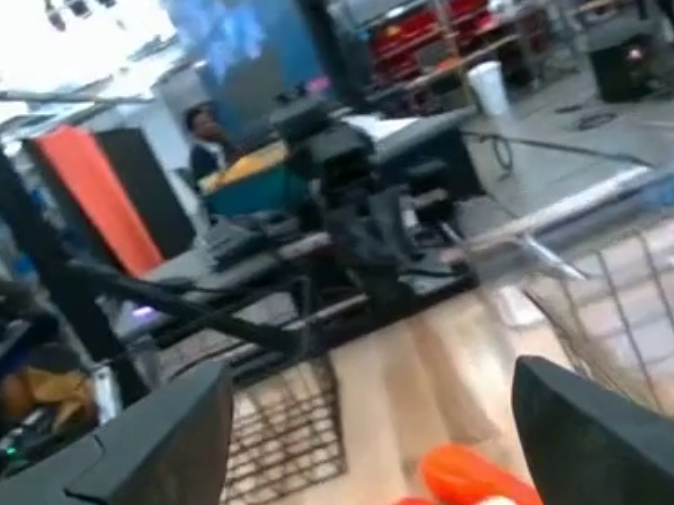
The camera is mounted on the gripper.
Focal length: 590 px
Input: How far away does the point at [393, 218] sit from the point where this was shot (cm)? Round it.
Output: 58 centimeters.
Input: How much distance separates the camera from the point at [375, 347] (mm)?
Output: 715 millimeters.
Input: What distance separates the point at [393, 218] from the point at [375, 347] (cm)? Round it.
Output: 20 centimeters.
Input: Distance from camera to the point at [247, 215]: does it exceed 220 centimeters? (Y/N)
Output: N.
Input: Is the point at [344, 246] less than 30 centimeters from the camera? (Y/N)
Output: N.
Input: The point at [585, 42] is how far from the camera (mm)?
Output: 5277 millimeters.
